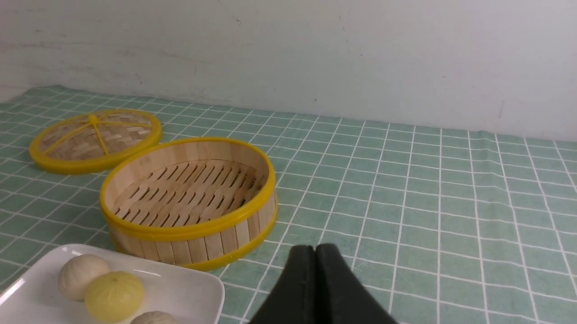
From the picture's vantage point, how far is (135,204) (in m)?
0.56

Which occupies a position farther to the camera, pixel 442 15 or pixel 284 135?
pixel 284 135

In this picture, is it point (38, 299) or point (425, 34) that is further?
point (425, 34)

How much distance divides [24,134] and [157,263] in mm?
562

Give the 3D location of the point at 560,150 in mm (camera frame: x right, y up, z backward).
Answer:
(474, 34, -739)

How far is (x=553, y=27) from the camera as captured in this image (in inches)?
26.52

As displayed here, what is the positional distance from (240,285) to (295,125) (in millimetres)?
442

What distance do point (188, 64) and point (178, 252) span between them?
562 millimetres

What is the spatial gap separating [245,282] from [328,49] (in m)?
0.51

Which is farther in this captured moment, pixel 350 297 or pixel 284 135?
pixel 284 135

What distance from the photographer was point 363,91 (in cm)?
82.4

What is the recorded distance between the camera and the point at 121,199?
1.825ft

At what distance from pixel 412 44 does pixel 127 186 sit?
54.4 cm

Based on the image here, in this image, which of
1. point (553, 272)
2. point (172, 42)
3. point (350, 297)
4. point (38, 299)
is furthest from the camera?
point (172, 42)

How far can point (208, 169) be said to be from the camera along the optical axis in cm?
63.7

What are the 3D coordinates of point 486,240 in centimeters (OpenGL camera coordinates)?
(24.7, -9.3, -53.7)

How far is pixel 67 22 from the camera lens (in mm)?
930

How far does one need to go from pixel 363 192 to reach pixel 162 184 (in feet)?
1.00

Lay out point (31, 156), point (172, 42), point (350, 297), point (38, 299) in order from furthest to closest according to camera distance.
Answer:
1. point (172, 42)
2. point (31, 156)
3. point (38, 299)
4. point (350, 297)

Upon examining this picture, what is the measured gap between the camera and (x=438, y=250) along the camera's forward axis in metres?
0.52

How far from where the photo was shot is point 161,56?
91.8 centimetres

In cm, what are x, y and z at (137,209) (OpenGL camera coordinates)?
(-21.3, -5.3, -54.7)

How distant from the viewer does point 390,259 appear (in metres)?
0.51
